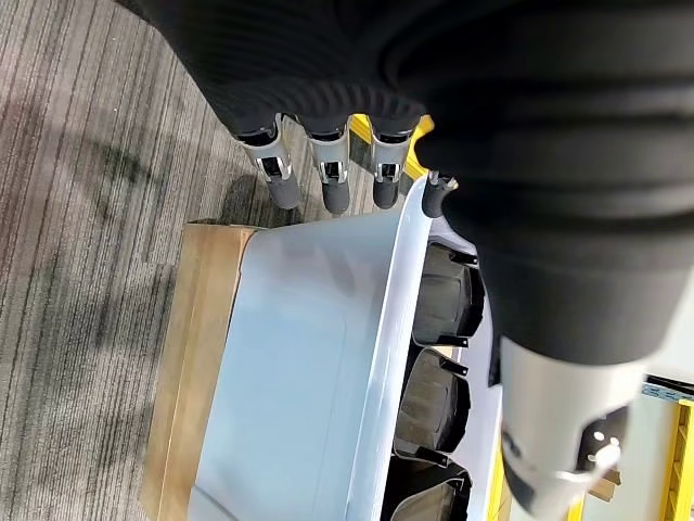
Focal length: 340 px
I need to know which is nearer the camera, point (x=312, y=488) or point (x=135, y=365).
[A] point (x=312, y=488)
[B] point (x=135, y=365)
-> [A]
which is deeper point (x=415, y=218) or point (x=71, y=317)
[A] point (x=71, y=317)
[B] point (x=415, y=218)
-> [A]
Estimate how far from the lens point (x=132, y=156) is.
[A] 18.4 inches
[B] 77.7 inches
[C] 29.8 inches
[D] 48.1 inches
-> [A]
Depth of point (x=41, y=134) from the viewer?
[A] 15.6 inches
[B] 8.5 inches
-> [A]
